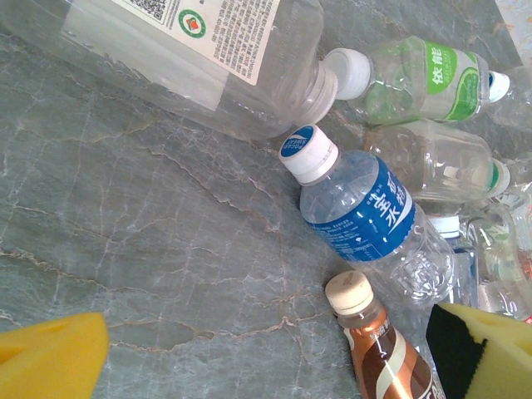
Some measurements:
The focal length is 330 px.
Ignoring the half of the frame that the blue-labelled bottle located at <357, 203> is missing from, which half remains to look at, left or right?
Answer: right
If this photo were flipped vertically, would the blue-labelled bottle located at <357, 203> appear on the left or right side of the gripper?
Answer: right
